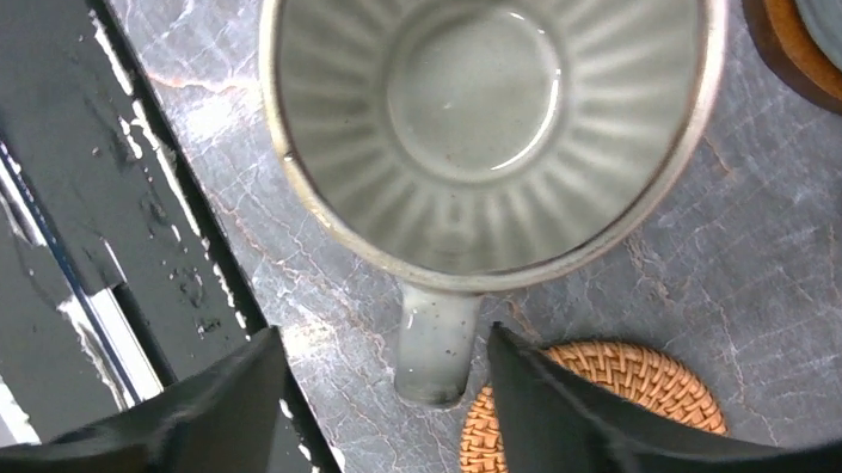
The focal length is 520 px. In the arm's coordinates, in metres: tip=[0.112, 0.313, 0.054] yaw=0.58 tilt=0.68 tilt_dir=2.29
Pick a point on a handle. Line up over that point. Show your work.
Handle: pixel (437, 313)
Going straight down, the gripper lands at: (401, 297)
Offset right in the image: about 0.016 m
Offset up in the image: about 0.018 m, ignoring height (the point only appears below the landing spot because of the viewpoint)
Image right, in the arm's axes = (cos(yaw), sin(yaw)) = (cos(0.58), sin(0.58)) = (0.836, 0.548)
Image up, in the arm's axes = (-sin(yaw), cos(yaw)) = (-0.548, 0.836)
Move = offset right * image right + offset up * image up = 0.016 * (0.836, 0.548) + 0.018 * (-0.548, 0.836) = (0.004, 0.024) m
Goal = tip + move = (0.112, 0.313) + (0.004, 0.024) = (0.116, 0.337) m
Length of the move = sqrt(0.004^2 + 0.024^2) = 0.024 m
Lined up before the move (within 0.02 m)? 0.024 >= 0.02, so no
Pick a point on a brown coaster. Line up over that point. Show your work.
Brown coaster: pixel (793, 56)
Going straight down, the gripper lands at: (401, 297)
Offset right in the image: about 0.118 m
Offset up in the image: about 0.081 m
Image right, in the arm's axes = (cos(yaw), sin(yaw)) = (cos(0.58), sin(0.58)) = (0.836, 0.548)
Image up, in the arm's axes = (-sin(yaw), cos(yaw)) = (-0.548, 0.836)
Move = offset right * image right + offset up * image up = 0.118 * (0.836, 0.548) + 0.081 * (-0.548, 0.836) = (0.054, 0.132) m
Goal = tip + move = (0.112, 0.313) + (0.054, 0.132) = (0.166, 0.445) m
Length of the move = sqrt(0.054^2 + 0.132^2) = 0.143 m
Lined up before the move (within 0.02 m)? 0.143 >= 0.02, so no
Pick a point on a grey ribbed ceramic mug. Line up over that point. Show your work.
Grey ribbed ceramic mug: pixel (487, 116)
Going straight down, the gripper lands at: (401, 297)
Offset right in the image: about 0.029 m
Offset up in the image: about 0.064 m
Image right, in the arm's axes = (cos(yaw), sin(yaw)) = (cos(0.58), sin(0.58)) = (0.836, 0.548)
Image up, in the arm's axes = (-sin(yaw), cos(yaw)) = (-0.548, 0.836)
Move = offset right * image right + offset up * image up = 0.029 * (0.836, 0.548) + 0.064 * (-0.548, 0.836) = (-0.011, 0.069) m
Goal = tip + move = (0.112, 0.313) + (-0.011, 0.069) = (0.101, 0.382) m
Length of the move = sqrt((-0.011)^2 + 0.069^2) = 0.070 m
Lined up before the move (within 0.02 m)? 0.070 >= 0.02, so no
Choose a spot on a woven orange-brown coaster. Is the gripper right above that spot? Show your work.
Woven orange-brown coaster: pixel (627, 368)
Going straight down, the gripper lands at: (401, 297)
Offset right in the image: about 0.083 m
Offset up in the image: about -0.022 m
Image right, in the arm's axes = (cos(yaw), sin(yaw)) = (cos(0.58), sin(0.58)) = (0.836, 0.548)
Image up, in the arm's axes = (-sin(yaw), cos(yaw)) = (-0.548, 0.836)
Move = offset right * image right + offset up * image up = 0.083 * (0.836, 0.548) + (-0.022) * (-0.548, 0.836) = (0.081, 0.027) m
Goal = tip + move = (0.112, 0.313) + (0.081, 0.027) = (0.193, 0.340) m
Length of the move = sqrt(0.081^2 + 0.027^2) = 0.085 m
Lined up (within 0.02 m)? 0.085 >= 0.02, so no
